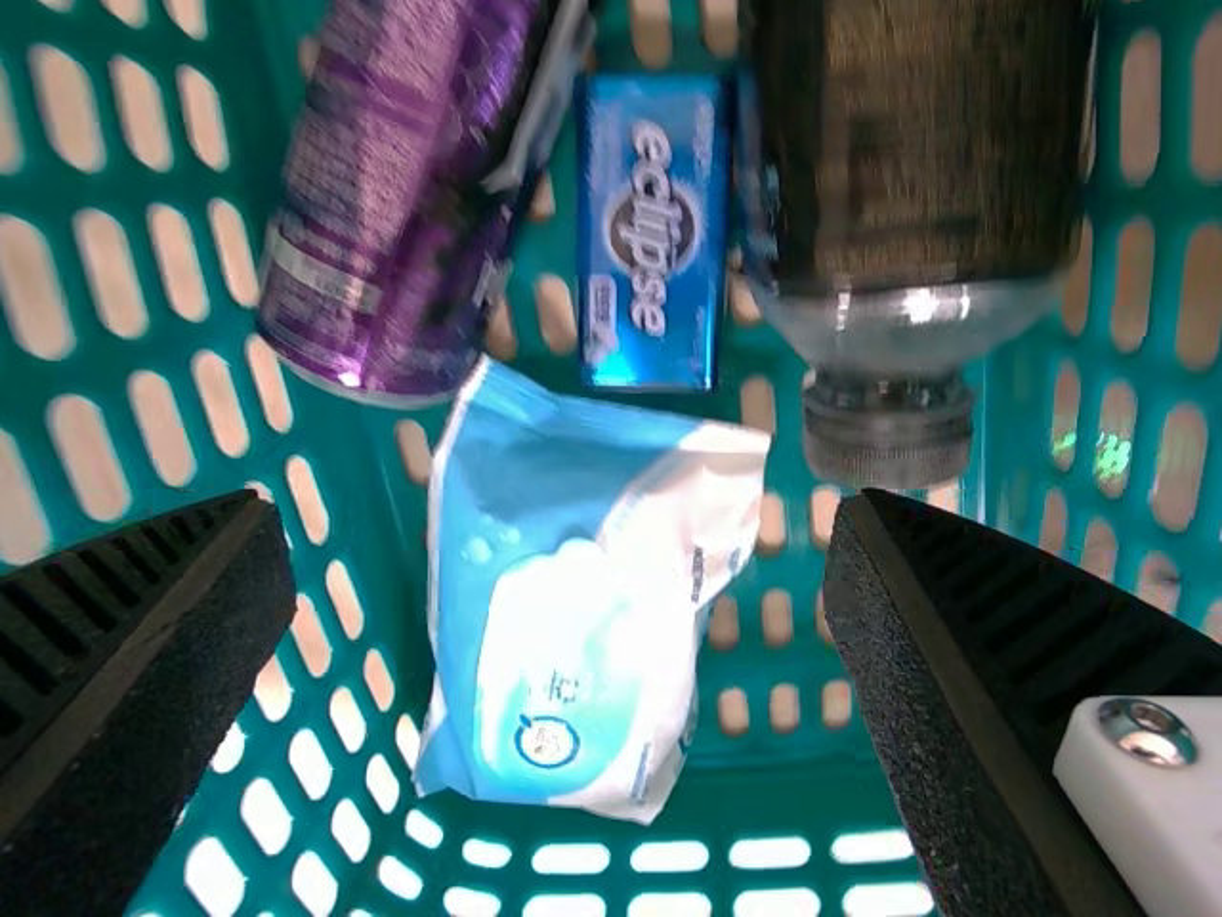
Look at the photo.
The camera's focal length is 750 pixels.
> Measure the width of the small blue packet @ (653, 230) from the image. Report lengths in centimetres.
3.7 cm
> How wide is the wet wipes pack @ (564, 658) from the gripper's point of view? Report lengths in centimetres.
7.4 cm
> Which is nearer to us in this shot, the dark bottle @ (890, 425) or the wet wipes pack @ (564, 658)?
the dark bottle
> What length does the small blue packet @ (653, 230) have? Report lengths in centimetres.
7.7 cm
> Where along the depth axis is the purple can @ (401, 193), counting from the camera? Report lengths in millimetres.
156 mm
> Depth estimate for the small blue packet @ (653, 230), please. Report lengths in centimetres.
18.5 cm
